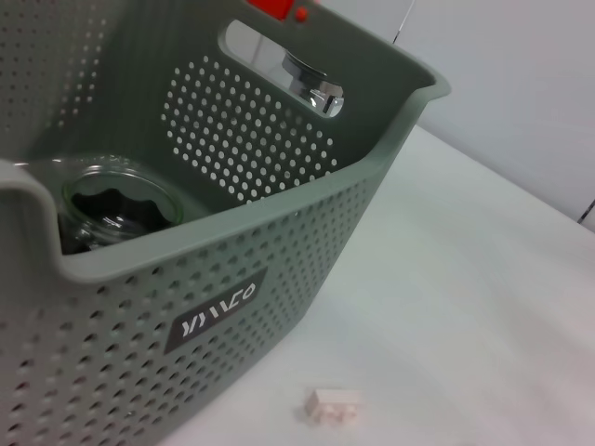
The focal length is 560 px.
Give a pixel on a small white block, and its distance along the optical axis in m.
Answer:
[331, 405], 0.345 m

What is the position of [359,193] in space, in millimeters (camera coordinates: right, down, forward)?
(37, -18, 312)

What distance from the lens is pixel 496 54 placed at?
2.743 ft

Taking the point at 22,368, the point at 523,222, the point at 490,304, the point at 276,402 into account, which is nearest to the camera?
the point at 22,368

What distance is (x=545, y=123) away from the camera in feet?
2.71

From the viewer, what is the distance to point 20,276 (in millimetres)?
138

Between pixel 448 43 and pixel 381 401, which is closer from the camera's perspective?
pixel 381 401

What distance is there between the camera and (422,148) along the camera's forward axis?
0.83m

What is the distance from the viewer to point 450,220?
65.4cm

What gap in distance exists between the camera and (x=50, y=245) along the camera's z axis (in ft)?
0.43

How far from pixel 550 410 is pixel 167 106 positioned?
382mm

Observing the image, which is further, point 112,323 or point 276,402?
point 276,402

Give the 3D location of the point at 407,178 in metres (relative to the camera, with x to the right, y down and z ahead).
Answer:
(0.145, -0.060, 0.708)

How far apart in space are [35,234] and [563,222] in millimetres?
799

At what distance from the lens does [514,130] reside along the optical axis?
2.789 feet

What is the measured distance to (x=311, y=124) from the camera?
399 millimetres

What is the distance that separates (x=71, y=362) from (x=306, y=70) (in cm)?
42.7

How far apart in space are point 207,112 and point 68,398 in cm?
29.3
